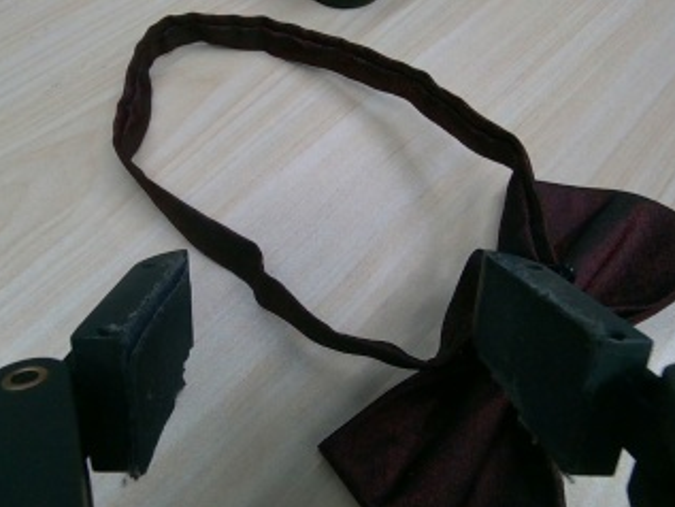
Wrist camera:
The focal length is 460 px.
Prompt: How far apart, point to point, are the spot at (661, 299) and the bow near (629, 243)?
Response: 18 millimetres.

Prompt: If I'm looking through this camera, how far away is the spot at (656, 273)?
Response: 144 millimetres.

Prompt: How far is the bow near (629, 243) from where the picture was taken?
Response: 146 millimetres.

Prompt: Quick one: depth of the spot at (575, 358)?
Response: 71 millimetres.

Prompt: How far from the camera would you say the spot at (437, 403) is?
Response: 125 millimetres.

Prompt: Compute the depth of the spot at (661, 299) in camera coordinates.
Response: 144 millimetres.

